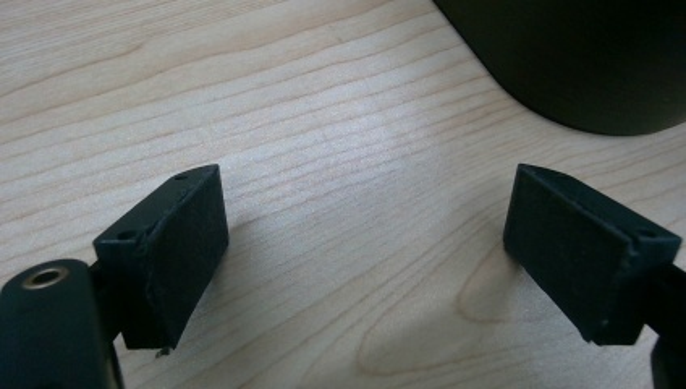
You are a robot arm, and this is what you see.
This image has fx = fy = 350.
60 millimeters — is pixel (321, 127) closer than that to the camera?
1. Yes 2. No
2. No
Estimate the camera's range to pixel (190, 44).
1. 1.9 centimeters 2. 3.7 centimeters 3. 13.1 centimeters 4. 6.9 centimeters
3. 13.1 centimeters
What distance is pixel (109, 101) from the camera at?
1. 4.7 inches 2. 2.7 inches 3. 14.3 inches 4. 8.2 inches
1. 4.7 inches
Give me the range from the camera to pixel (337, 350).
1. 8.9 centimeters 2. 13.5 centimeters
1. 8.9 centimeters
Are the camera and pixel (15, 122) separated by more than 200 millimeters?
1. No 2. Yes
1. No
